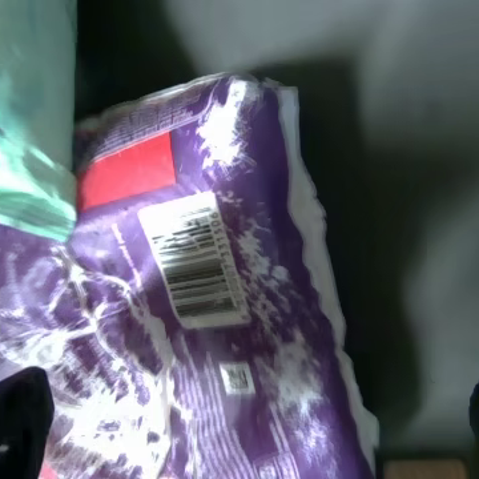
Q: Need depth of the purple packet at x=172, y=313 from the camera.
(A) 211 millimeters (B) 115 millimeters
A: (B)
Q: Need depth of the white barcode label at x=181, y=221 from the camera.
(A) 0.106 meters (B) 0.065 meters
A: (A)
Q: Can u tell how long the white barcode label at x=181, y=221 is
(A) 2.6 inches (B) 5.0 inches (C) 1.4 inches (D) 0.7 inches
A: (C)
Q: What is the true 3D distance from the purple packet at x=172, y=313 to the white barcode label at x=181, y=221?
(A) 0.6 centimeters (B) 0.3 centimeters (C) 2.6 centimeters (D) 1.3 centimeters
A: (C)
